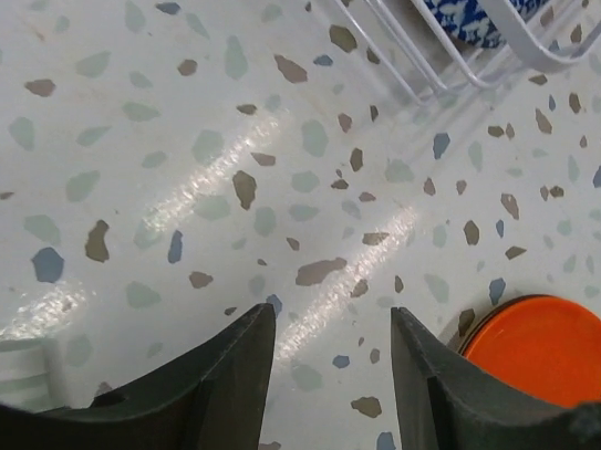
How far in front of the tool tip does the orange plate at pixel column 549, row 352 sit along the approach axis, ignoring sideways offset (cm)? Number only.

5.6

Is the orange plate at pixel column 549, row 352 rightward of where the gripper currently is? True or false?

true

